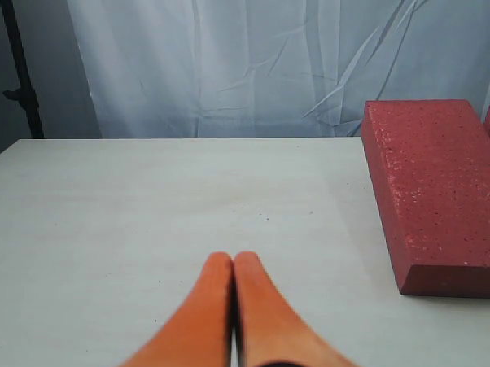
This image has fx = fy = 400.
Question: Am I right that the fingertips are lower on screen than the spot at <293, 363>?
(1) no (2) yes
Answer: 1

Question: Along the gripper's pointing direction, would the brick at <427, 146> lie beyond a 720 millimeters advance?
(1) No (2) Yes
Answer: 1

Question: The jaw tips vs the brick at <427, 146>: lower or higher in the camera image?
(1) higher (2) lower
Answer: 2

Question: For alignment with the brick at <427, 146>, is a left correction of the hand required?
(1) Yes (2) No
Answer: 2

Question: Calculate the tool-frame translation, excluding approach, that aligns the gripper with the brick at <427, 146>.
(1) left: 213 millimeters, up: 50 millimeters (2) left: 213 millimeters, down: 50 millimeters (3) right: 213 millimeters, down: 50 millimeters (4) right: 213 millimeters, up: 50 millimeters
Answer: 3

